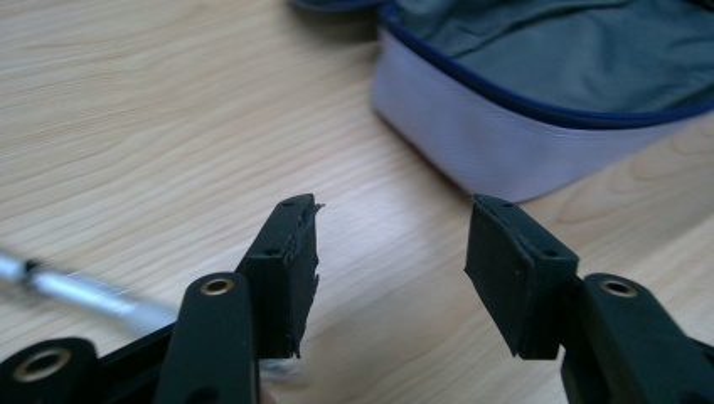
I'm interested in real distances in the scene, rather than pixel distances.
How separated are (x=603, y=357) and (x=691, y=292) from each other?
10.8 cm

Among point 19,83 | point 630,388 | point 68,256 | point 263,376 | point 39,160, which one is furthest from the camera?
point 19,83

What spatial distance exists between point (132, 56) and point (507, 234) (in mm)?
212

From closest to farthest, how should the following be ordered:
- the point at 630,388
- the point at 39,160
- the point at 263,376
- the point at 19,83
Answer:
the point at 630,388
the point at 263,376
the point at 39,160
the point at 19,83

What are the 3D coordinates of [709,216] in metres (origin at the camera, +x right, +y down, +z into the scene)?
(0.142, 0.006, 0.145)

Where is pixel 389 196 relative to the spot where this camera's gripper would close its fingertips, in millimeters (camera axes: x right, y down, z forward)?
(3, -9, 37)

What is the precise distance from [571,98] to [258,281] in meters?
0.174

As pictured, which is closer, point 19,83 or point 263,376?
point 263,376

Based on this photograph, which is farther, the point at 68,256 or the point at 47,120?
the point at 47,120

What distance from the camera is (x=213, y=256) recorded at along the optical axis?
132mm

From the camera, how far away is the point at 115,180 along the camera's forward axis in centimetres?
15.0

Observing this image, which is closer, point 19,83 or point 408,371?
point 408,371

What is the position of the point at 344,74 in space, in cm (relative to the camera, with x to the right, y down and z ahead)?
(-0.6, -6.6, 19.1)

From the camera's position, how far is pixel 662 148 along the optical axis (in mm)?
166

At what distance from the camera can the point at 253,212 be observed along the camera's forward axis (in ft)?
0.469

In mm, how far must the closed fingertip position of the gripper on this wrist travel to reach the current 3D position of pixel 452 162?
40

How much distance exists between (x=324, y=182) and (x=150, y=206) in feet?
0.228

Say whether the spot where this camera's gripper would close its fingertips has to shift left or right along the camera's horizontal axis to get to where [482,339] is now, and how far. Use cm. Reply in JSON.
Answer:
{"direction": "right", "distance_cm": 3.1}

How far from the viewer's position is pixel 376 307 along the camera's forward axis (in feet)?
0.405

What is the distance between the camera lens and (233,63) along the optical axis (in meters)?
0.195

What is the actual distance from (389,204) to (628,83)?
0.139 metres

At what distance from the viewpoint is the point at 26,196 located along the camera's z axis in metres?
0.145

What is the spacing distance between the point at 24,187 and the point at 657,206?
259mm

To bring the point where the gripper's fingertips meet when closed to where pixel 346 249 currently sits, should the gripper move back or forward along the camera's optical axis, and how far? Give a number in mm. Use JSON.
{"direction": "forward", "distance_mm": 23}

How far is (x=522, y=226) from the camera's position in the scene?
7.9 cm

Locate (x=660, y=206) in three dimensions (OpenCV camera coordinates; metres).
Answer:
(0.125, 0.002, 0.148)

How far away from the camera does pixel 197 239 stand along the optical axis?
0.446 ft
